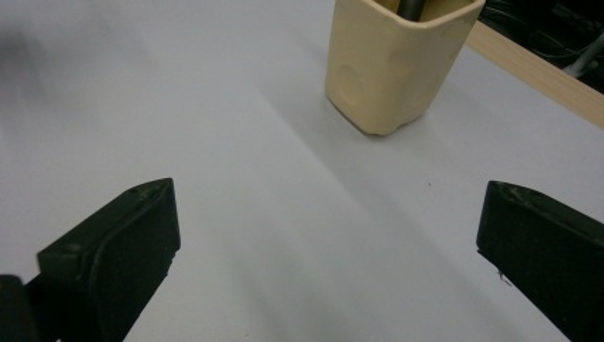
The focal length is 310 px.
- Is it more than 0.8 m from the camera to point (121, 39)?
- Nope
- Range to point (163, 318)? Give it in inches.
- 7.5 in
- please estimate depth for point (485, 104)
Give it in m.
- 0.307 m
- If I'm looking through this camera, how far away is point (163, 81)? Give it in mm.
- 310 mm
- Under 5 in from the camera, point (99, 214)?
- Yep
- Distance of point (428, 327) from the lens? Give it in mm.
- 194 mm
